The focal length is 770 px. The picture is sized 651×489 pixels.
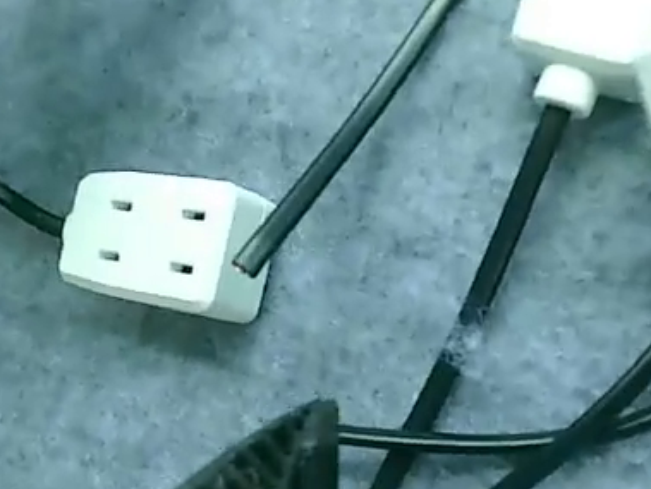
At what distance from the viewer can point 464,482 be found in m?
0.159

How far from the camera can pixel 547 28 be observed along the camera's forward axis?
152mm

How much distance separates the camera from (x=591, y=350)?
5.91 inches

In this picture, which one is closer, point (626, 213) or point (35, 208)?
point (626, 213)

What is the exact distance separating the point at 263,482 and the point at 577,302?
3.15 inches

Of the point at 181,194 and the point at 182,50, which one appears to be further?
the point at 182,50

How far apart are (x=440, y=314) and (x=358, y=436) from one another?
32 mm

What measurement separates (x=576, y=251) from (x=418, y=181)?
3.9 cm

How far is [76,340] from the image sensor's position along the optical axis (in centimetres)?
21.2

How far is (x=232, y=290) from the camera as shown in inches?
7.29

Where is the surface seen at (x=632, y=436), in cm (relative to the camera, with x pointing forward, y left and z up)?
(14.7, -6.1, -3.8)

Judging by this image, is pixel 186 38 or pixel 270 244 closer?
pixel 270 244

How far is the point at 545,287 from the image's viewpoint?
15.7cm

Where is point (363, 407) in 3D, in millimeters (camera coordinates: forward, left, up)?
(170, -8, -36)

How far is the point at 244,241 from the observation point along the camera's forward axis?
18.9cm

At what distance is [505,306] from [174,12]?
0.412 feet

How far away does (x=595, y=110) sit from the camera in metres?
0.163

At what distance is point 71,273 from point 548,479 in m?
0.126

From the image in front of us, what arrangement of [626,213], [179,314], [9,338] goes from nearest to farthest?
1. [626,213]
2. [179,314]
3. [9,338]

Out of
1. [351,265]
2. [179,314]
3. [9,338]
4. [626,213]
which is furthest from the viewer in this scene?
[9,338]

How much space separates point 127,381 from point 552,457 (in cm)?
10.9

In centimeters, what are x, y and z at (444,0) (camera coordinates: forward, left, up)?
(18.1, -2.7, 5.6)

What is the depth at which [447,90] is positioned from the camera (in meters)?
0.178
